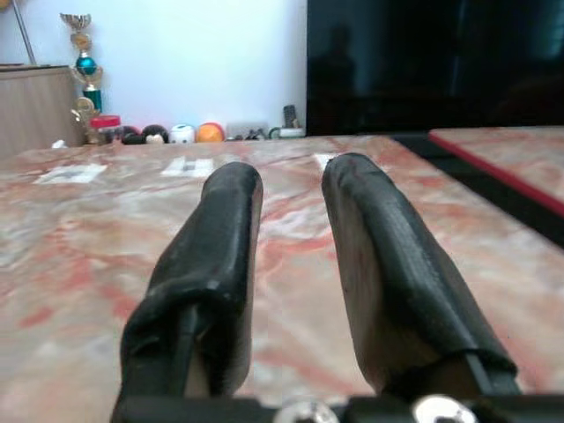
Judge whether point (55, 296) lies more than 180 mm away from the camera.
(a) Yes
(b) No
(a) Yes
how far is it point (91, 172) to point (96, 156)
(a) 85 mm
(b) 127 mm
(b) 127 mm
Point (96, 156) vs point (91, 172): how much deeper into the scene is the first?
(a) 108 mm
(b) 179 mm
(a) 108 mm
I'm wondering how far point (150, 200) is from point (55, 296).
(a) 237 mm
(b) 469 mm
(a) 237 mm
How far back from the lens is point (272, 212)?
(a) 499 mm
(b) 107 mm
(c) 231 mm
(a) 499 mm
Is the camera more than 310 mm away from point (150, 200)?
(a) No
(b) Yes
(b) Yes
